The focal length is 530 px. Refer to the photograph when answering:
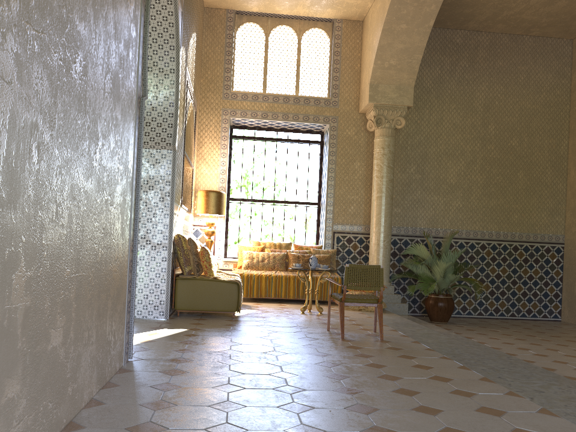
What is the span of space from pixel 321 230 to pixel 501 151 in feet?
18.8

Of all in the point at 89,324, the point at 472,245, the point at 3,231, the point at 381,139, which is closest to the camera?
the point at 3,231

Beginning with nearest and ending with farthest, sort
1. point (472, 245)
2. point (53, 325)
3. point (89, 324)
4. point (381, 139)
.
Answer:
point (53, 325), point (89, 324), point (381, 139), point (472, 245)

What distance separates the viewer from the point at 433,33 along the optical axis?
51.5 feet

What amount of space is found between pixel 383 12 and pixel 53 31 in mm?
11246

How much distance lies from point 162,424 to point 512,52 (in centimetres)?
1543

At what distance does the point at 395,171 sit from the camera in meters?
15.4

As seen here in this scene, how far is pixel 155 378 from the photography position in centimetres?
542

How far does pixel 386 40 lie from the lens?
1352 centimetres

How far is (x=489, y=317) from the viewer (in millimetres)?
15382

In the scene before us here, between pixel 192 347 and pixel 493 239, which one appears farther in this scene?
pixel 493 239

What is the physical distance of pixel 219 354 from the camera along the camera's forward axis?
6801mm

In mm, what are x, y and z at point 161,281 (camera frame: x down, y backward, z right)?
(1192, -9655, -2315)

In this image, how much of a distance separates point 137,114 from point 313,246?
30.5 feet

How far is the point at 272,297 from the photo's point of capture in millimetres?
13452

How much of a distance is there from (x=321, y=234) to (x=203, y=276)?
6.04m

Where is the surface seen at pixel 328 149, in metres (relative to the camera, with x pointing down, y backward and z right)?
(-1.87, -15.20, 1.16)

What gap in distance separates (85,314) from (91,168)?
119 centimetres

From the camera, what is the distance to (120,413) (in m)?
4.26

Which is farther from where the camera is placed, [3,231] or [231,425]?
[231,425]

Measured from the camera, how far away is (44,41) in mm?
3247

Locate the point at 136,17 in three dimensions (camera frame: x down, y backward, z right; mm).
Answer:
(-2161, -5917, -1652)

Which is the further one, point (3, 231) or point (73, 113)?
point (73, 113)
